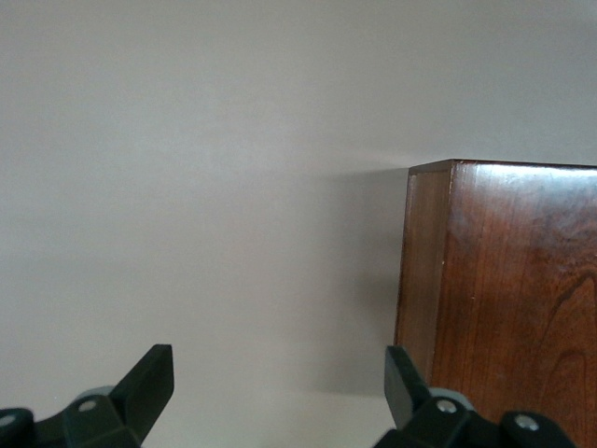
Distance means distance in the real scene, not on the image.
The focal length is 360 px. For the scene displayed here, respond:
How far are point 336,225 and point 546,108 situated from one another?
1.250 feet

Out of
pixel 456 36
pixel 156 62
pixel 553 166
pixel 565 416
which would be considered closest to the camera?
pixel 553 166

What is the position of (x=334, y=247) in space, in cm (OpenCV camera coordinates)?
(5.6, 3.4, 61.8)

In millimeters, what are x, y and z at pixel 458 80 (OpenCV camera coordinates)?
(251, -235, 573)

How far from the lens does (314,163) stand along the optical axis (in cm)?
60.4

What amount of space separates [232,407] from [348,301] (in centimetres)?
29.5

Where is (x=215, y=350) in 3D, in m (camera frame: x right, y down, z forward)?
(-0.155, 0.222, 0.655)

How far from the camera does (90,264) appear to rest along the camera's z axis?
65.3 cm

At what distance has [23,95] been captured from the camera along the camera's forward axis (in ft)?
2.050

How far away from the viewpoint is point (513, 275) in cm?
39.5

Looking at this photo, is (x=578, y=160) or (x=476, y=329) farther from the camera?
(x=578, y=160)

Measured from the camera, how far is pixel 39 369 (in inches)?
26.88

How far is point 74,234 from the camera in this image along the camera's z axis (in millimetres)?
648

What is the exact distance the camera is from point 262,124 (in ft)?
1.978

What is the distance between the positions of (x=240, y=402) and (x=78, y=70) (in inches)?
25.65

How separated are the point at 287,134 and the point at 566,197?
0.396 metres

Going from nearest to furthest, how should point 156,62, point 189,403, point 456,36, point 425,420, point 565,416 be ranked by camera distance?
point 425,420, point 565,416, point 456,36, point 156,62, point 189,403

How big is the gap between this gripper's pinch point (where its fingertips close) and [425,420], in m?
0.079

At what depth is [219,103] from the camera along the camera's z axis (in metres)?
0.604

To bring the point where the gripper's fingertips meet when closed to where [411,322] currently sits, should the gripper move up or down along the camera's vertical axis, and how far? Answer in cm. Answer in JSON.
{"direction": "down", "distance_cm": 7.2}

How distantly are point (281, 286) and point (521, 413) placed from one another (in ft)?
1.731

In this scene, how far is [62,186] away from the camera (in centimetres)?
63.9

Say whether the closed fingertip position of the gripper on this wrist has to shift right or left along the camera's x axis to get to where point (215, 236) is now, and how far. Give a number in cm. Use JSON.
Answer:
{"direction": "left", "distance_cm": 14.0}

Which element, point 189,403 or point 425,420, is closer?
point 425,420

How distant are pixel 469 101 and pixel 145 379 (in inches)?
24.03

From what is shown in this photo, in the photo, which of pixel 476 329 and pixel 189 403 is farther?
pixel 189 403

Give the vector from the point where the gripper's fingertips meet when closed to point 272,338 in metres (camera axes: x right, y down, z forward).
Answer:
(-0.041, 0.134, 0.480)
